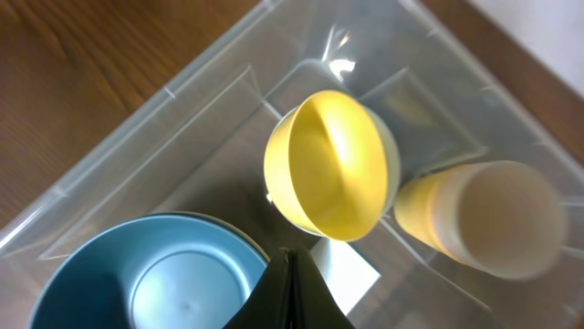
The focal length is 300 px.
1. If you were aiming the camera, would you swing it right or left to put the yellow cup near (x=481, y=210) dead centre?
right
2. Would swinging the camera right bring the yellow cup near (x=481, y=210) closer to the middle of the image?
yes
